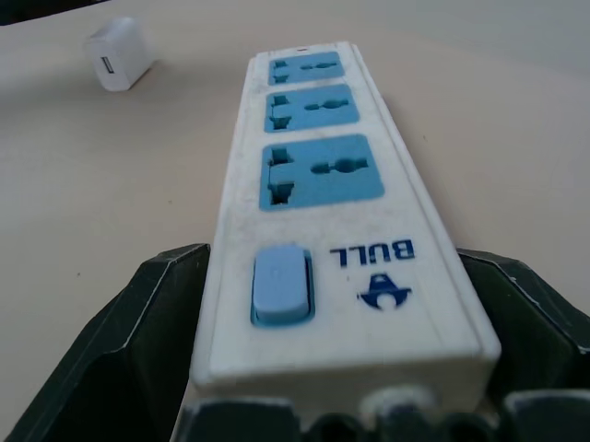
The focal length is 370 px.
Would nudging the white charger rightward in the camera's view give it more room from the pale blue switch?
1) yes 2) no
2)
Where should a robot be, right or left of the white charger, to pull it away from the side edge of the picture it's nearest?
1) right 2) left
1)
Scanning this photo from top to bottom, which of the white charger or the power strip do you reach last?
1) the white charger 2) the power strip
2)
